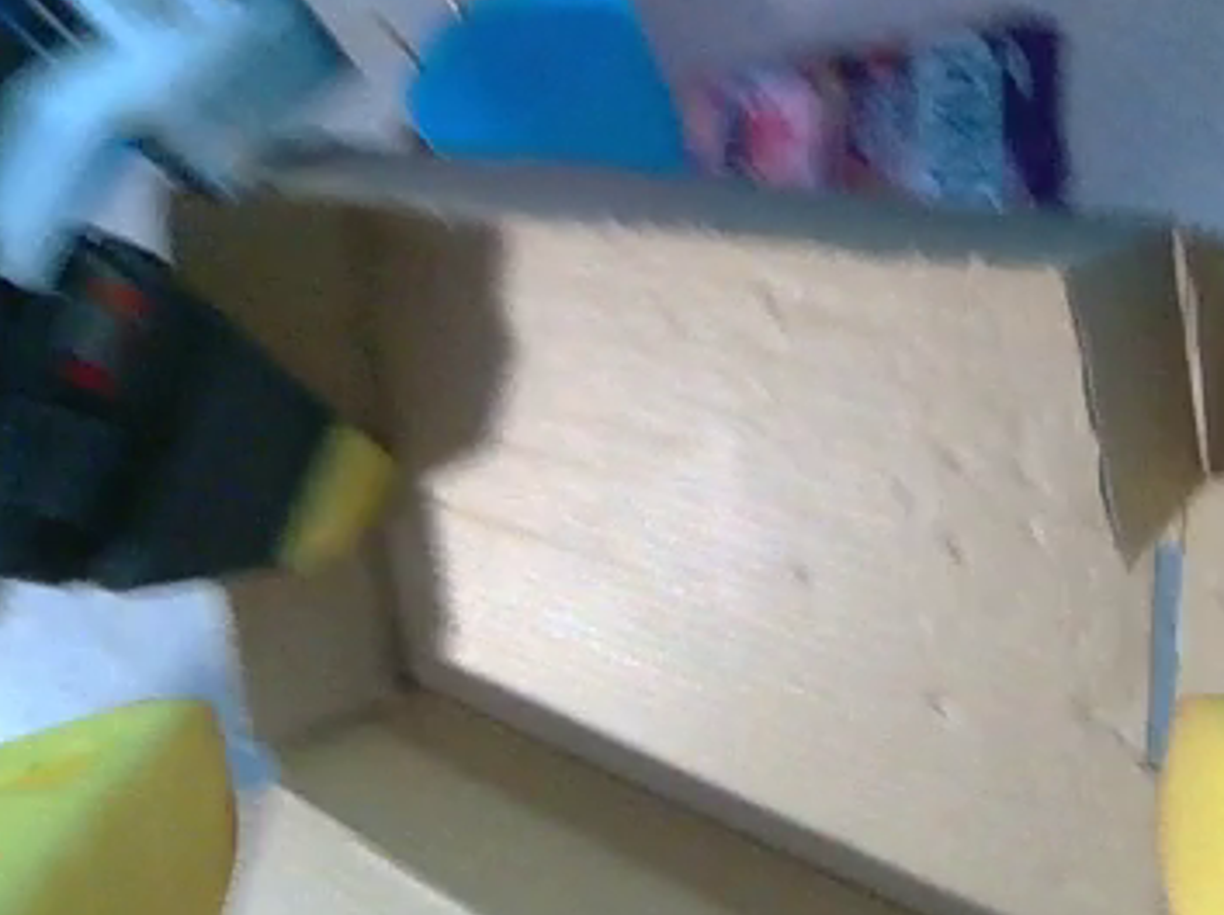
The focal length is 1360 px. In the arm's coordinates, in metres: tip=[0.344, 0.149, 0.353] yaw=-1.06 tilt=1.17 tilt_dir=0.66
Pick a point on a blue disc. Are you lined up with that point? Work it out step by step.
Blue disc: pixel (553, 71)
Where the gripper would land if it went straight down: below the image
Error right in the image ≈ -0.112 m
Error up in the image ≈ 0.305 m
Image right, in the arm's axes = (cos(yaw), sin(yaw)) = (cos(-1.06), sin(-1.06)) = (0.489, -0.872)
Image up, in the arm's axes = (-sin(yaw), cos(yaw)) = (0.872, 0.489)
Move = error right · image right + error up · image up = -0.112 · (0.489, -0.872) + 0.305 · (0.872, 0.489) = (0.211, 0.247) m
New position = tip + move = (0.344, 0.149) + (0.211, 0.247) = (0.555, 0.396) m
Length of the move = √(0.211² + 0.247²) = 0.325 m
Lined up (within 0.02 m)? 0.325 ≥ 0.02, so no
